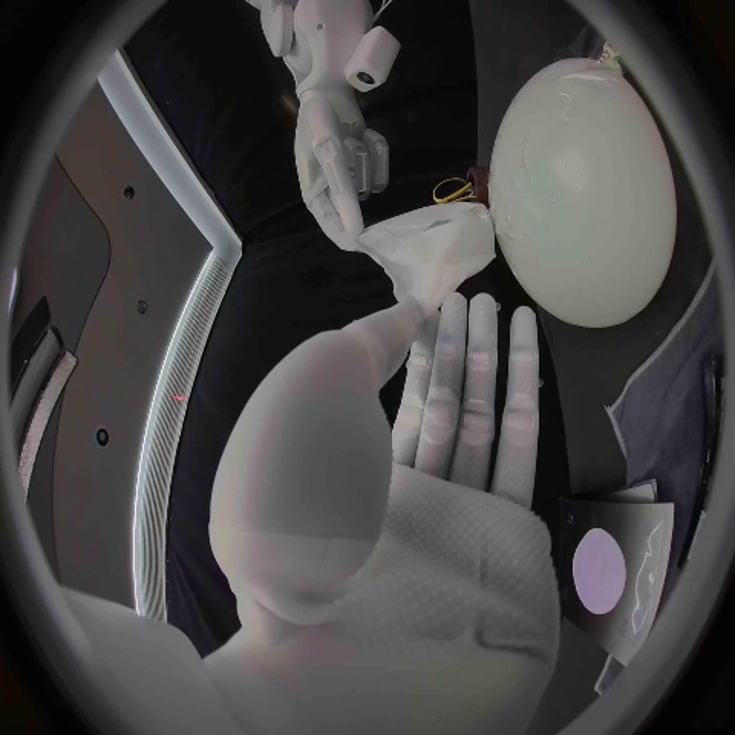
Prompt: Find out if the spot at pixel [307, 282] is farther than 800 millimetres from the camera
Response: yes

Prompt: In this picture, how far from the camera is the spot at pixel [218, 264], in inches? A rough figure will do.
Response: The camera is 49 inches from the spot at pixel [218, 264].

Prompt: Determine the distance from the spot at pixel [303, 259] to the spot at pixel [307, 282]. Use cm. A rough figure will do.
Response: 17 centimetres or so.

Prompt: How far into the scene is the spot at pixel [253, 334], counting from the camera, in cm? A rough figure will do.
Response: Somewhere near 101 centimetres.

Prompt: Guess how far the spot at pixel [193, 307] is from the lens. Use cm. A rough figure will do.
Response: About 110 centimetres.

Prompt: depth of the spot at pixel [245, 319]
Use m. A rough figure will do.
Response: Around 1.08 metres.

